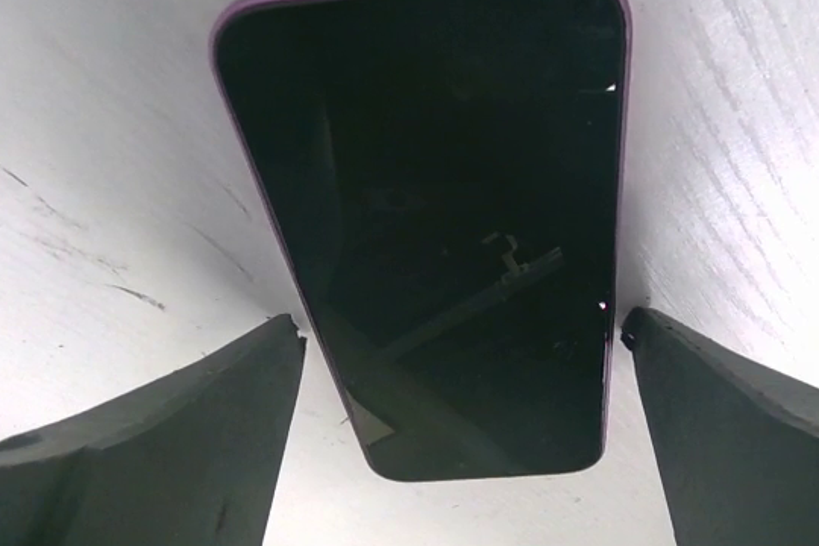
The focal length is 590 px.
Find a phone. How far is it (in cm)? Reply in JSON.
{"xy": [429, 112], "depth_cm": 10.3}
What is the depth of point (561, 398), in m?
0.15
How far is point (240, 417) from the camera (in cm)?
10.7
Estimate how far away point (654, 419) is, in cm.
12.9
